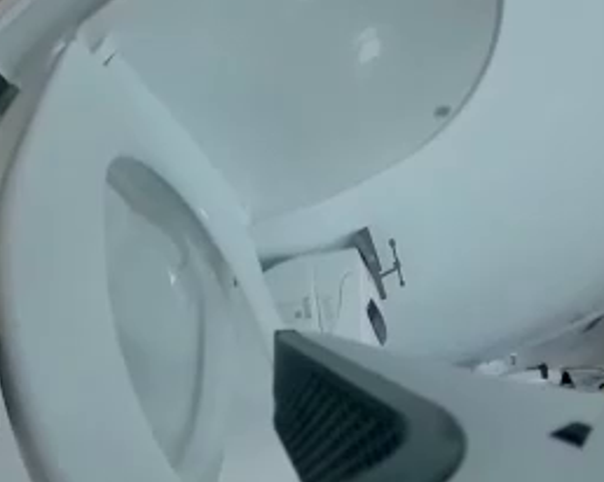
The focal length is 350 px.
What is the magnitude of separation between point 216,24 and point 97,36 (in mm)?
113

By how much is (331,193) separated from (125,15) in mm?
345

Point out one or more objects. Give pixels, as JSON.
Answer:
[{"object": "toilet seat", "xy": [50, 356]}]

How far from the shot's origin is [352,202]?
3.095ft

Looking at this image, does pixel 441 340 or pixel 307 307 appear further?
pixel 441 340

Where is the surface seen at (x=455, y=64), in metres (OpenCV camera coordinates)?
(0.190, -0.190, 0.403)

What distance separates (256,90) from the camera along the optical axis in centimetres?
34.8

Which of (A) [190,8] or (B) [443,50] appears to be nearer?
(A) [190,8]

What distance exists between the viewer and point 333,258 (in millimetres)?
1008

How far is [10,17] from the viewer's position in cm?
35.4

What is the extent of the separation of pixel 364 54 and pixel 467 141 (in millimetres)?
580

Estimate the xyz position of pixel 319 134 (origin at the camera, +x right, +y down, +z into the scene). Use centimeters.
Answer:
(2.5, -12.2, 41.9)

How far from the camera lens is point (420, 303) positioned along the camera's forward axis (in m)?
1.53

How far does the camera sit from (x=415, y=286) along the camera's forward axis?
1395 millimetres

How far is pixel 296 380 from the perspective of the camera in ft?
0.29

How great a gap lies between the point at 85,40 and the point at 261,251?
84.5 cm

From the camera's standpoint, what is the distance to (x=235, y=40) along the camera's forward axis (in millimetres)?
299

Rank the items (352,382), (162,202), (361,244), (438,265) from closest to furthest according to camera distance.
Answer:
(352,382)
(162,202)
(361,244)
(438,265)
